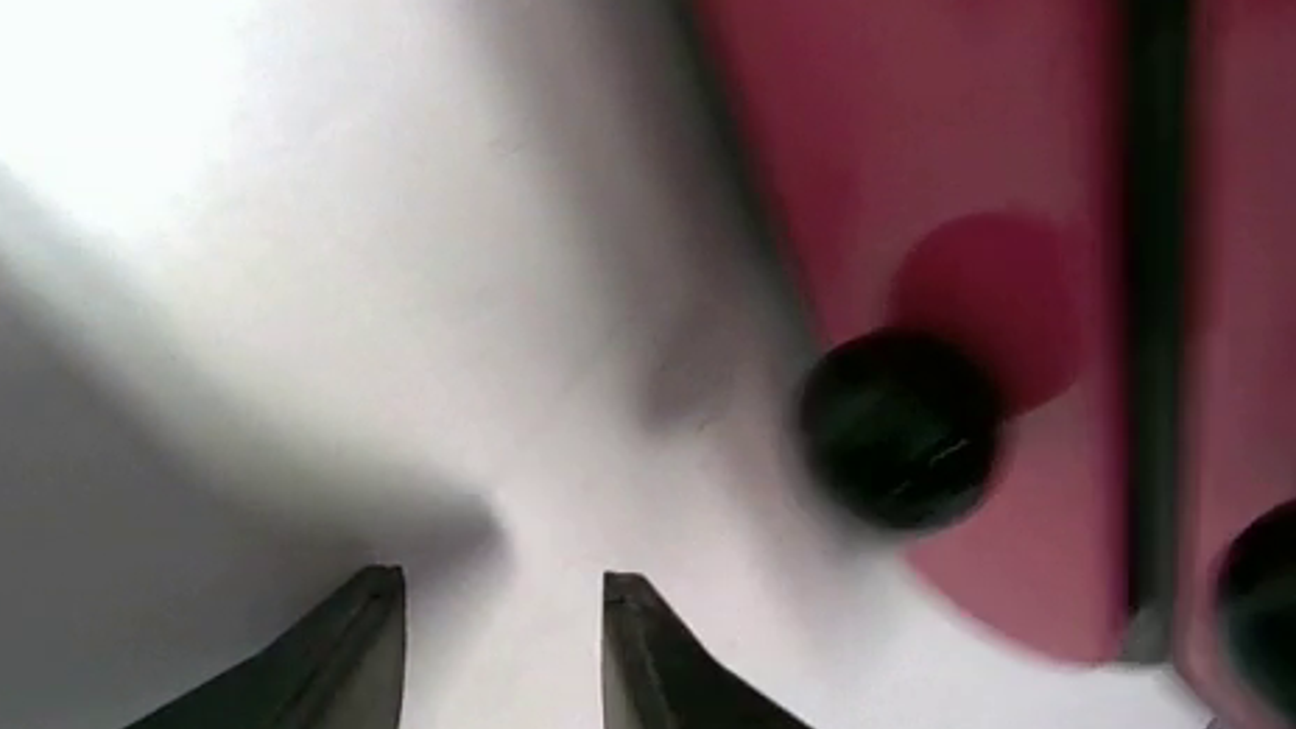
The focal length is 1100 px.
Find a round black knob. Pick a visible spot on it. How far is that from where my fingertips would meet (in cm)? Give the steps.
Where the fingertips would meet: pixel (498, 595), depth ≈ 14.9 cm
Round black knob: pixel (903, 417), depth ≈ 12.5 cm
Forward = object depth − fingertip depth = 12.5 − 14.9 = -2.4 cm
Right of the fingertips ≈ 4.7 cm
Down from the fingertips ≈ -2.3 cm
Total distance = √(forward² + right² + down²) = √((-2.4)² + 4.7² + (-2.3)²) = 5.8 cm
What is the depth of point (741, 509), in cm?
20.5
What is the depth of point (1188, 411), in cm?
11.8
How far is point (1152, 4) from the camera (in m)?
0.092
